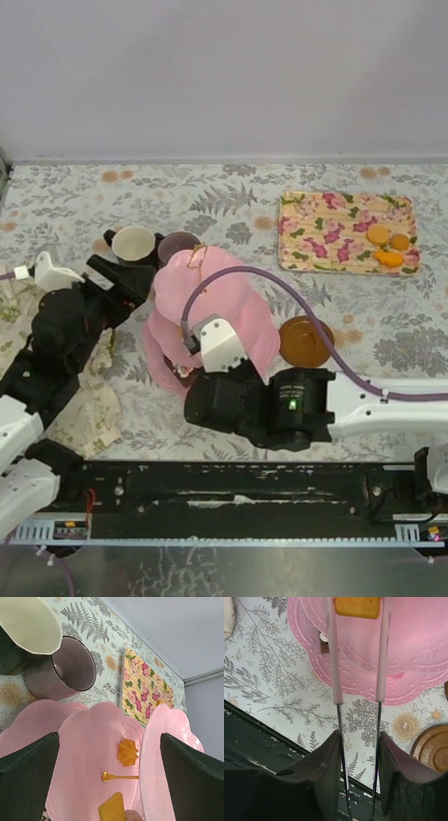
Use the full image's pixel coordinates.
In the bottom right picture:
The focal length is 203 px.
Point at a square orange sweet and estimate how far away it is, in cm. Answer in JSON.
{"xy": [357, 606], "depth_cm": 15.4}
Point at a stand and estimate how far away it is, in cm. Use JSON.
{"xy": [422, 639], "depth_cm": 19.9}
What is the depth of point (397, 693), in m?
0.291
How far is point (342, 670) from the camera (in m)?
0.288
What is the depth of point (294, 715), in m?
0.291
